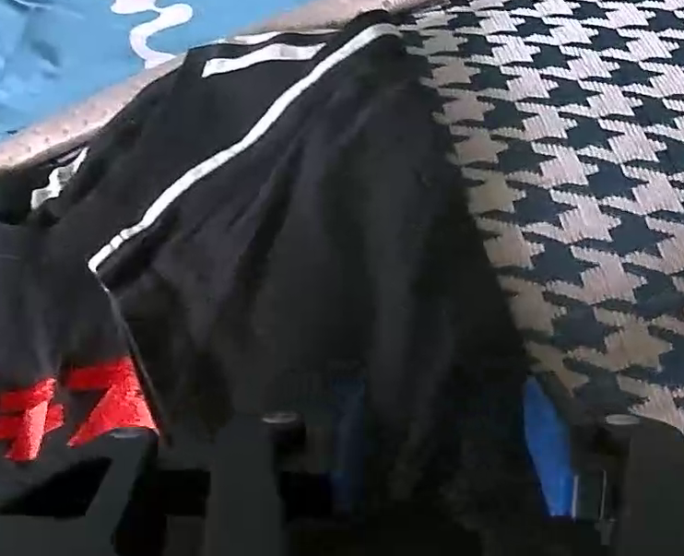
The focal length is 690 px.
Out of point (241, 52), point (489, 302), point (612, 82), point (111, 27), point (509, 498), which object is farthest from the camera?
point (111, 27)

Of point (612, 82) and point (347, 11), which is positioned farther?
point (347, 11)

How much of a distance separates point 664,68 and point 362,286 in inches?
5.14

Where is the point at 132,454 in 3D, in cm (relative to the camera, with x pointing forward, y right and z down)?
(8.6, -2.8, 2.3)

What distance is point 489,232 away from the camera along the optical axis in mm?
205

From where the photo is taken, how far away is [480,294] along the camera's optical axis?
7.41 inches

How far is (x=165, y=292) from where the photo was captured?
0.765 feet

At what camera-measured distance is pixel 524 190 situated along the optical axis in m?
0.209

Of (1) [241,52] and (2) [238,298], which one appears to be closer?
(2) [238,298]

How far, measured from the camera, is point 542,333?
0.182m

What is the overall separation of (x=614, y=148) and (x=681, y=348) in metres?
0.072

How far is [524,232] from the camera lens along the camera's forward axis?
201 millimetres

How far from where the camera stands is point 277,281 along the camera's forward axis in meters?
0.217

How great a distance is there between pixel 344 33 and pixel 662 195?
13.7cm

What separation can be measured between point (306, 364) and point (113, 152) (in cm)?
14.6

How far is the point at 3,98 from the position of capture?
1.104 feet

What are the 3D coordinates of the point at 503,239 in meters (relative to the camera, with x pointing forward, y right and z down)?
(0.202, 0.048, -0.011)
